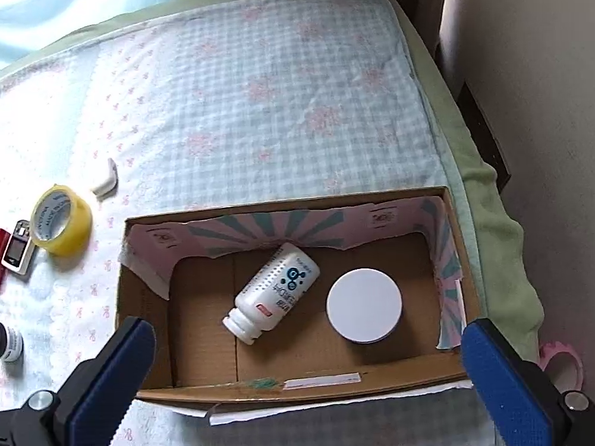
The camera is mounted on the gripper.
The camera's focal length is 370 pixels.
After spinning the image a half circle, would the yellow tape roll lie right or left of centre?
right

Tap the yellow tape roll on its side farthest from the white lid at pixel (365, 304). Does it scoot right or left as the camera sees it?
right

